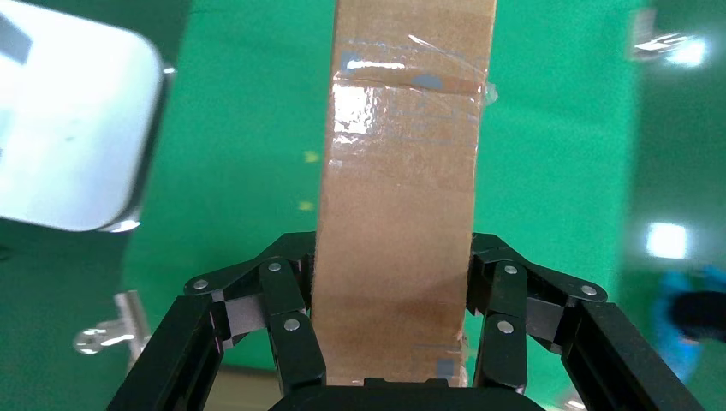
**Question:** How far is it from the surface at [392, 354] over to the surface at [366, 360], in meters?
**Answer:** approx. 0.009 meters

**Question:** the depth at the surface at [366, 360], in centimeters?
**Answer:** approx. 12.5 centimeters

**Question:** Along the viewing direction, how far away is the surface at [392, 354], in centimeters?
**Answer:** approx. 12.5 centimeters

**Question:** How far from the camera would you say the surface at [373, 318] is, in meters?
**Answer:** approx. 0.124 meters

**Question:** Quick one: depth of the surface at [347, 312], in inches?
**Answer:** approx. 4.8 inches

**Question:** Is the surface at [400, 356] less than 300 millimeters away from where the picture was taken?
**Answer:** yep

